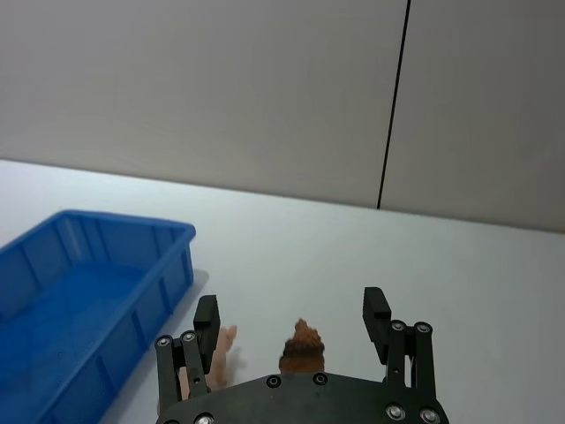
- depth of the surface at x=19, y=133: 70 cm
- the surface at x=352, y=291 depth (from camera): 40 cm
- distance camera to the surface at x=244, y=290: 41 cm
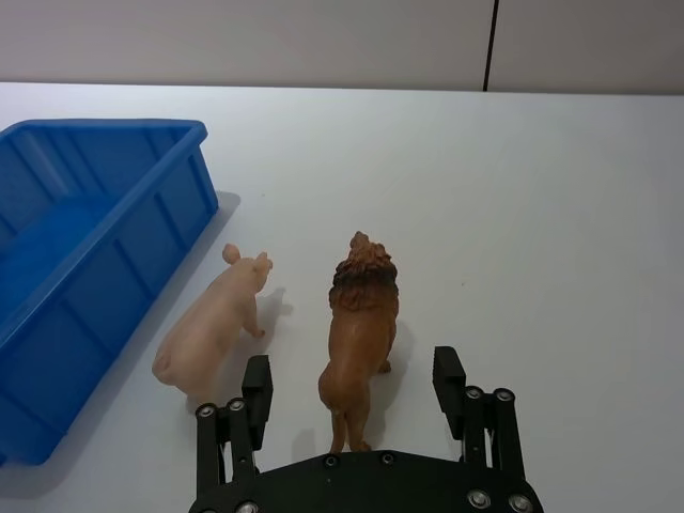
- depth of the surface at x=585, y=418: 20 cm
- the flat white table at pixel x=533, y=213 depth (from camera): 31 cm
- distance camera to the box at pixel x=64, y=267: 21 cm
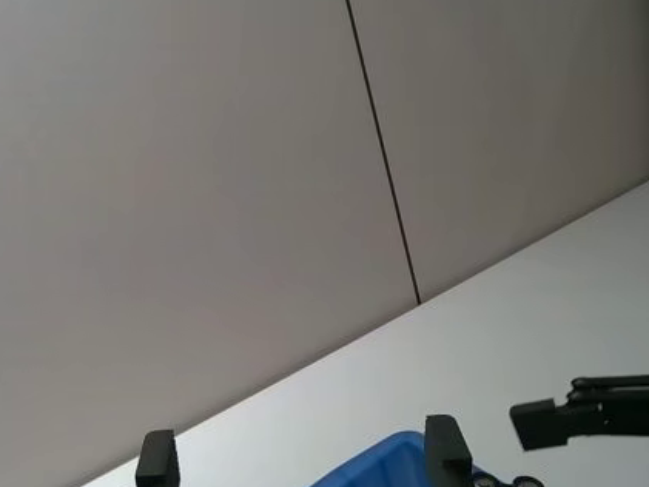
- depth of the blue box at pixel x=387, y=484: 36 cm
- the surface at x=5, y=105 depth (from camera): 43 cm
- distance camera to the surface at x=264, y=427: 52 cm
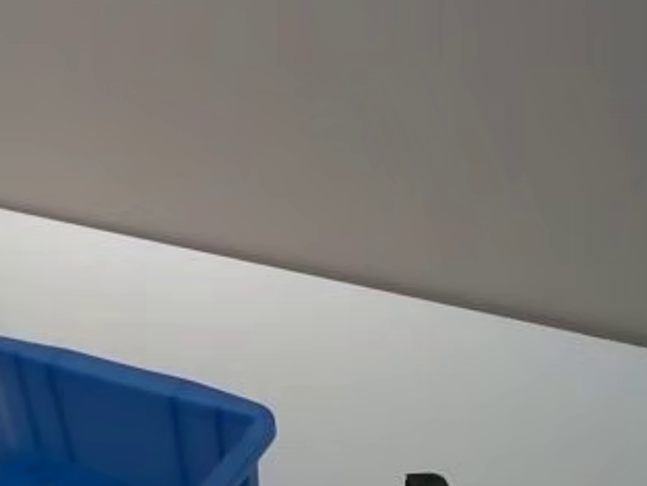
- depth of the box at pixel x=133, y=379: 38 cm
- the surface at x=209, y=102 depth (from camera): 58 cm
- distance camera to the surface at x=445, y=387: 48 cm
